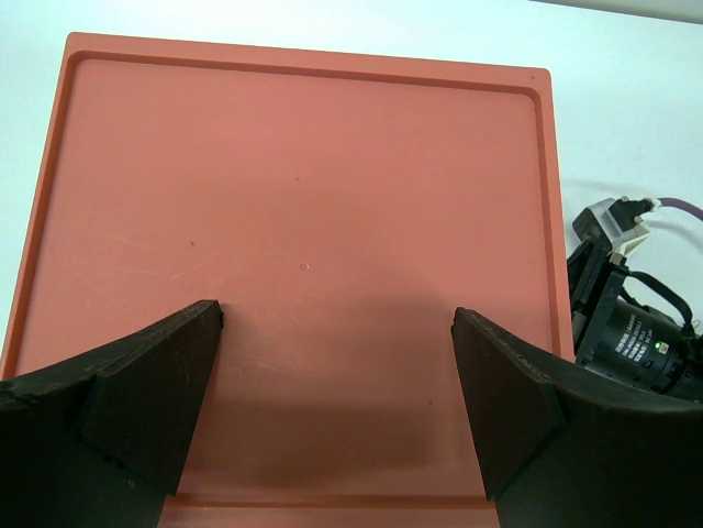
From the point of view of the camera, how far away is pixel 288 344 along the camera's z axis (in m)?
0.150

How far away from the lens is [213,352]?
14.5cm

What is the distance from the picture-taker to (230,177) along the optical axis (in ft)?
0.530

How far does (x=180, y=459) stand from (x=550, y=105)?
7.19 inches

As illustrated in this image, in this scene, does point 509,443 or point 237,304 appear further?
point 237,304

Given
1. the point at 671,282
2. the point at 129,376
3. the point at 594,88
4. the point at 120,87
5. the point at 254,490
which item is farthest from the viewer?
the point at 594,88

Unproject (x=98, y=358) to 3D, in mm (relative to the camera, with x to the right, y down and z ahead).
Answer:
(-55, 20, 93)

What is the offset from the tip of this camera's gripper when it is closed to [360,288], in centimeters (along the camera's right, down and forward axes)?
(0.9, -0.9, 0.7)

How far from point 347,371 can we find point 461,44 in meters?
0.413

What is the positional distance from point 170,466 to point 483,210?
0.446 ft

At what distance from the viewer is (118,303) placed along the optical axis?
5.82 inches

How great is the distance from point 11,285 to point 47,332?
28.0 centimetres

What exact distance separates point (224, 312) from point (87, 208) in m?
0.063

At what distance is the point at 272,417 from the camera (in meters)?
0.144

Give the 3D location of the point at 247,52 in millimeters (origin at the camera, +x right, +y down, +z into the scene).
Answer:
(-41, -86, 170)

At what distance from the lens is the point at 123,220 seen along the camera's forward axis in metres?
0.154

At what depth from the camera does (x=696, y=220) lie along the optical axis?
16.57 inches

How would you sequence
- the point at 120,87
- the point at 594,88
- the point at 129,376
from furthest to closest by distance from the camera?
the point at 594,88 → the point at 120,87 → the point at 129,376

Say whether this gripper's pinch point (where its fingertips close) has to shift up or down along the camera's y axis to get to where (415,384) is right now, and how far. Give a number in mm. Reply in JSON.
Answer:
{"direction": "down", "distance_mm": 24}

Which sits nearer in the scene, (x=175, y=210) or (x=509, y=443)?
(x=509, y=443)

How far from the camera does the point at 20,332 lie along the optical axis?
142 mm

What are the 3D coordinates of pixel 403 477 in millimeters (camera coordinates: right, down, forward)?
(17, 70, 144)

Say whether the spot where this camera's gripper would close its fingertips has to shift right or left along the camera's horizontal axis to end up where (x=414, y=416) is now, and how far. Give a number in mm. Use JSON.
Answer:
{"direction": "right", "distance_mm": 28}

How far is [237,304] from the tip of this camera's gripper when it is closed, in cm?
3.4

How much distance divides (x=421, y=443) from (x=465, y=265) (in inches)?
2.58

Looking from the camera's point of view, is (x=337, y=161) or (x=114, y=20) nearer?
(x=337, y=161)

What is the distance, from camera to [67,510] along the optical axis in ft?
0.248
